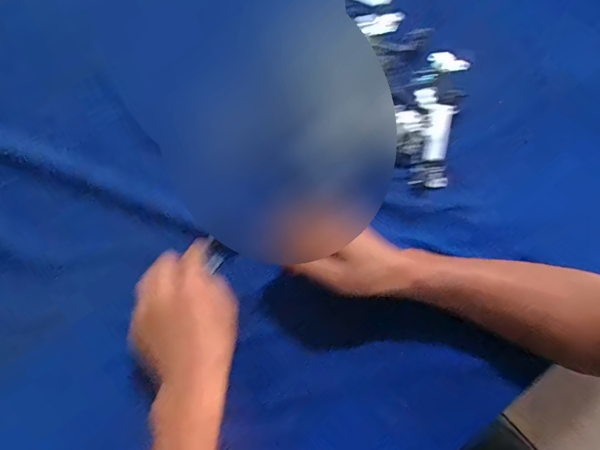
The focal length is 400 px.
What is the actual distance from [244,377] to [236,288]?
0.10 metres

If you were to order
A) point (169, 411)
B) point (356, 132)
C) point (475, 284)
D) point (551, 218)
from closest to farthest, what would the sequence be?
point (169, 411) < point (475, 284) < point (356, 132) < point (551, 218)

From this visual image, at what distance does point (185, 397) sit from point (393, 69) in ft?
1.41

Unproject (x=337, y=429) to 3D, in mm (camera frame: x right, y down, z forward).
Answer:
(40, 213, 419)

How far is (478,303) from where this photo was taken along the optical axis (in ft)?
1.25

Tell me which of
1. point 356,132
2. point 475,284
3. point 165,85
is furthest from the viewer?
point 165,85

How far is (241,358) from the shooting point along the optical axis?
437 mm

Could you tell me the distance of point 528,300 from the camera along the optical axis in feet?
1.21

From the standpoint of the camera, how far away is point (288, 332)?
1.429 ft

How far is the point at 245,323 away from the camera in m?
0.44

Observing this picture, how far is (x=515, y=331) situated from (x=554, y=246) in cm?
98.2

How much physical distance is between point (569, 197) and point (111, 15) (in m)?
1.06

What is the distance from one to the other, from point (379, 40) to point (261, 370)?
42.0 centimetres

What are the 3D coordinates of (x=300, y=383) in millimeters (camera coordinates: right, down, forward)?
(0, 170, 432)

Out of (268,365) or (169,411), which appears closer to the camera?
(169,411)

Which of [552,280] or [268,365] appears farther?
[268,365]

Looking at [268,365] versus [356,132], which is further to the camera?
[356,132]

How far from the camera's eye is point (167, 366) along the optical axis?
358 mm

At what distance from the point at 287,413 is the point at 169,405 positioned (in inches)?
5.43

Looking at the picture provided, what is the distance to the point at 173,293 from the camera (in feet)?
1.19

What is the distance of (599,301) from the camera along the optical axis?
0.35 m

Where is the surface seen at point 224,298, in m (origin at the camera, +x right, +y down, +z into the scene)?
(-0.075, 0.074, 0.404)

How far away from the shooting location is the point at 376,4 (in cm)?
50.2
